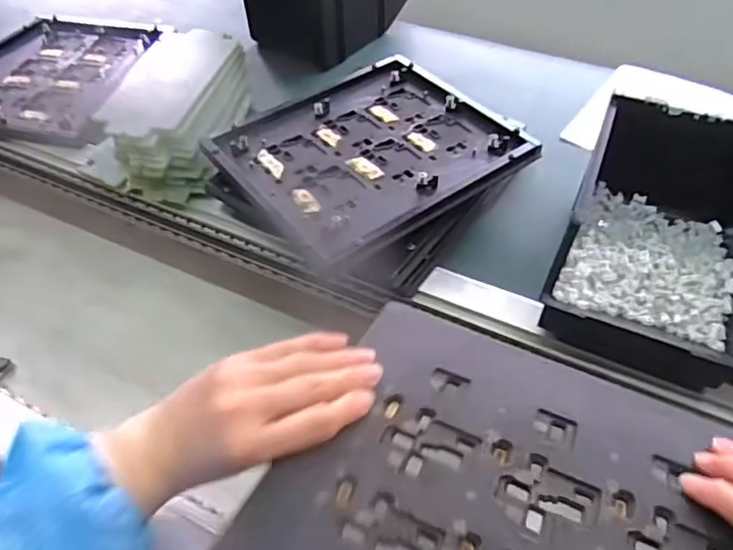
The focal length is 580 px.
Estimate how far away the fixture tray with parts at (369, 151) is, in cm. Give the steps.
Edge pixels: (201, 145), (540, 154)
True span ≈ 34.8 cm
Apparent span = sqrt((540 - 201)^2 + (154 - 145)^2) = 339 px
Distance from the camera = focal length * true span / apparent span = 580 * 34.8 / 339 = 59.5 cm
